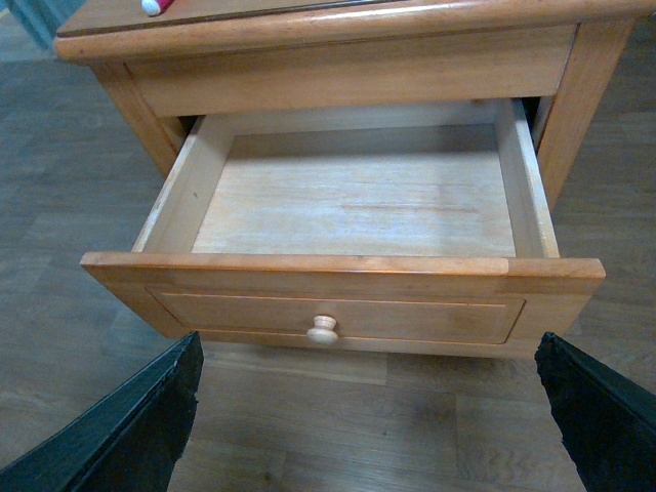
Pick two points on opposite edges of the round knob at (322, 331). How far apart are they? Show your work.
True span: about 2.2 cm
Edges: (321, 343), (324, 316)
Span in the image = sqrt((324 - 321)^2 + (343 - 316)^2) = 27 px
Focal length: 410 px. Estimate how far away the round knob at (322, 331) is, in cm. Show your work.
Depth = focal length * true span / span in the image = 410 * 2.2 / 27 = 33.4 cm
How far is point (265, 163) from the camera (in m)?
0.521
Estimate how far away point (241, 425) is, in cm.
63.7
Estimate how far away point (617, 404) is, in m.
0.075
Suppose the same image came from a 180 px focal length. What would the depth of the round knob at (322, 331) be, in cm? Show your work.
Depth = focal length * true span / span in the image = 180 * 2.2 / 27 = 14.7 cm
